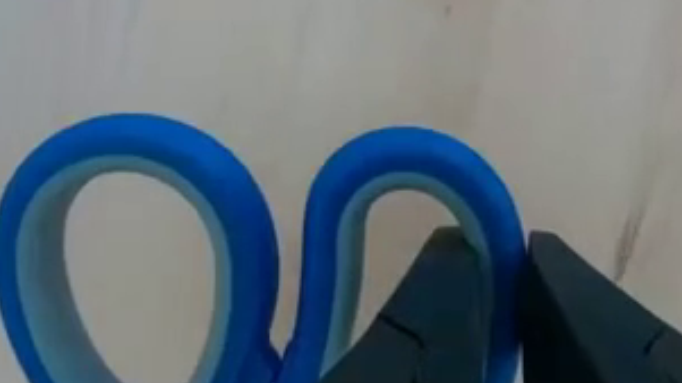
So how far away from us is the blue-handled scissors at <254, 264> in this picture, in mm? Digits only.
105

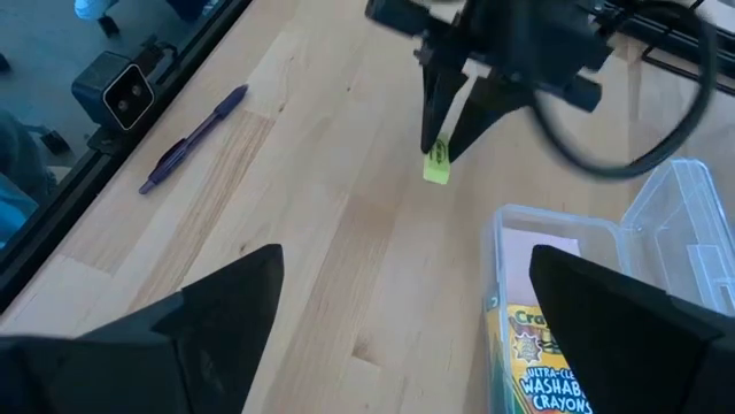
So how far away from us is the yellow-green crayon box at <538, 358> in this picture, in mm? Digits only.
271

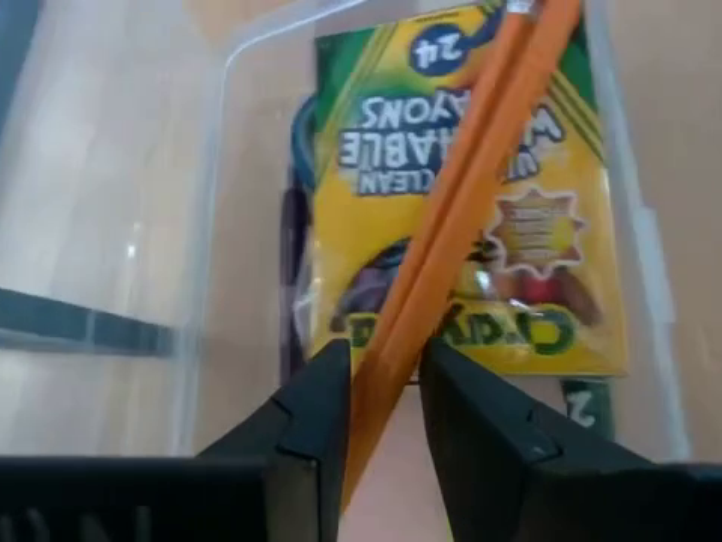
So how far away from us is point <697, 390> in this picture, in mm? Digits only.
124

